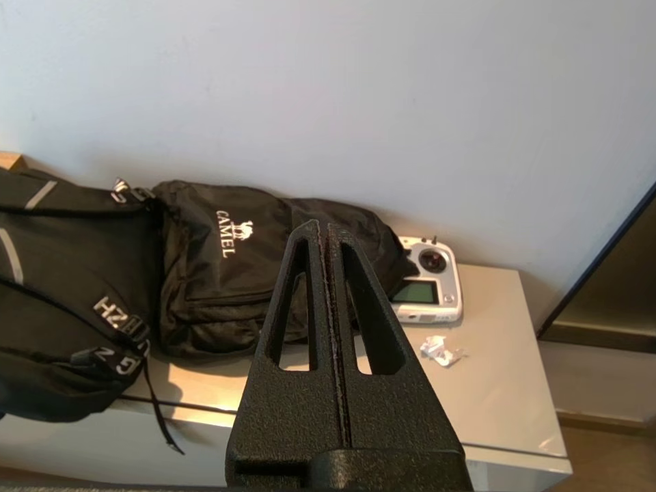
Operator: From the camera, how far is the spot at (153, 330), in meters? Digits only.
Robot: 0.637
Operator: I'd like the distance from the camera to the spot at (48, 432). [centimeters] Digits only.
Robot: 71.4
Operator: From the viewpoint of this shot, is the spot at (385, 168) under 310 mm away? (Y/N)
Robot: N
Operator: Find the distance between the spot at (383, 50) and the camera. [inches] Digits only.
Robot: 22.5
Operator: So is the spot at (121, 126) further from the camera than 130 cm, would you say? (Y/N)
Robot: N
